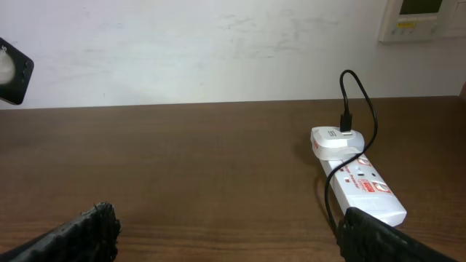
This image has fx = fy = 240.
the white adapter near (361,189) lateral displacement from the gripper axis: right 163 mm
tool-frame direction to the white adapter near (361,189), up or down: down
